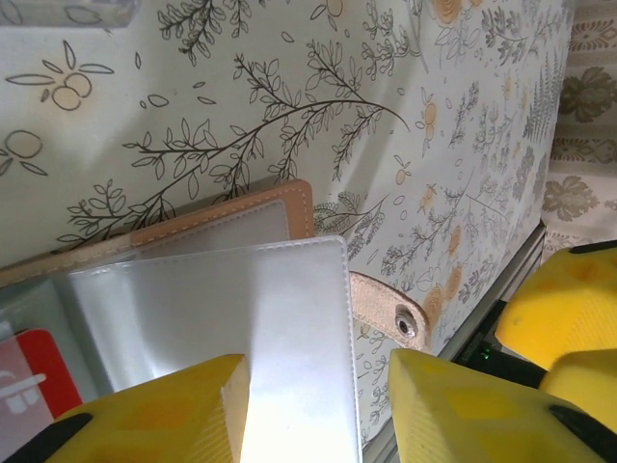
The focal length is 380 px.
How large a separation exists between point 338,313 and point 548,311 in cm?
6.2

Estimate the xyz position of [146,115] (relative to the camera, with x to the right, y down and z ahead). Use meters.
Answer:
(-0.041, -0.029, 0.092)

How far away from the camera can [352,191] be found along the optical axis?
165 millimetres

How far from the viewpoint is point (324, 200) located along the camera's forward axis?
15.2cm

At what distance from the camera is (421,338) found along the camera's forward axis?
11.9 centimetres

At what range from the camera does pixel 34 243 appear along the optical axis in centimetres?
8.0

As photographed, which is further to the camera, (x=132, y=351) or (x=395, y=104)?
(x=395, y=104)

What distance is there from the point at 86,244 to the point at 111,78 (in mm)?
39

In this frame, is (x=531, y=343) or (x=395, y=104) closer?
(x=531, y=343)

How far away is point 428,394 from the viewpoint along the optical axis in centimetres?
6.8

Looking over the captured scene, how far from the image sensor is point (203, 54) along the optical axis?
100mm

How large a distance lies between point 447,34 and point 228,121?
15.5cm

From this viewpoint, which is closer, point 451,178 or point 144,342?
point 144,342

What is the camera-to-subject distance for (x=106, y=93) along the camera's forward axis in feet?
0.277

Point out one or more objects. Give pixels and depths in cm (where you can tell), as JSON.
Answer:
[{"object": "red credit card", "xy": [27, 385], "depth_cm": 7.3}, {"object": "clear sleeve page", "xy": [241, 309]}]

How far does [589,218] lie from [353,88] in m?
0.526

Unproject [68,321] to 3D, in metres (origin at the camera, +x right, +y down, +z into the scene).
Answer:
(-0.052, 0.019, 0.080)

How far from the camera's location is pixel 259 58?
0.374 ft
